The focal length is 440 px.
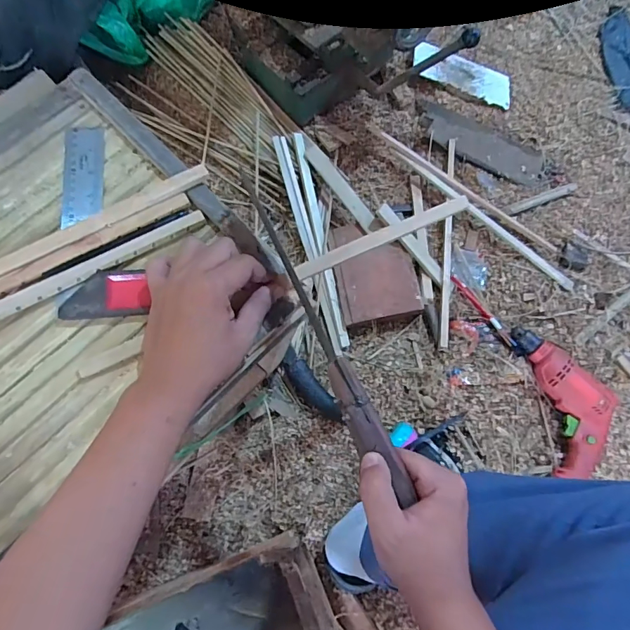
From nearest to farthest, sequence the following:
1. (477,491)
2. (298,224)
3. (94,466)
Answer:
1. (94,466)
2. (477,491)
3. (298,224)

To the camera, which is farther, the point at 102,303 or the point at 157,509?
the point at 157,509

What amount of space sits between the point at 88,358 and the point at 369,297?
477mm

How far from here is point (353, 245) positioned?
419mm

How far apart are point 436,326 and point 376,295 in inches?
4.71

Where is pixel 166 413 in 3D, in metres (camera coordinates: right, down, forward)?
(-0.107, 0.071, 0.314)

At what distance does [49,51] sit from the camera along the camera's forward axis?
2.523 ft

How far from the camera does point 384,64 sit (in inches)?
33.64

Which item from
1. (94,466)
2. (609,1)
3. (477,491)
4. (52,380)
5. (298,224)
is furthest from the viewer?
(609,1)

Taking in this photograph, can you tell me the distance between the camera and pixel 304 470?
701 mm

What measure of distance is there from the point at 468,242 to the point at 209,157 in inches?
20.22

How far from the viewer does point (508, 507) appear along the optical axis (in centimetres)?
45.7

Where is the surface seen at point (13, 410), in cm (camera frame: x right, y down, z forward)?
(-25.2, 8.0, 36.6)

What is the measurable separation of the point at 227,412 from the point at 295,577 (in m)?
0.26

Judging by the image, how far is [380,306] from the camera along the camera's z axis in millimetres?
753

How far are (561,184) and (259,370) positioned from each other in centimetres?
70.1

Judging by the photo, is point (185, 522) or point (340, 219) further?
point (340, 219)

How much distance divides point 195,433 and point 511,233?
671 mm

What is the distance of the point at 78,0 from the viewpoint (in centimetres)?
77.0

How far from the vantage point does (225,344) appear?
0.34 m

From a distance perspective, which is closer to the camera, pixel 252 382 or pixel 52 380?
pixel 52 380

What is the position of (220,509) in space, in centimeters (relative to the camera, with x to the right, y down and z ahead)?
(-14.7, 30.3, 68.3)

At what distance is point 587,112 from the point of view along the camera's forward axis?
0.94 m
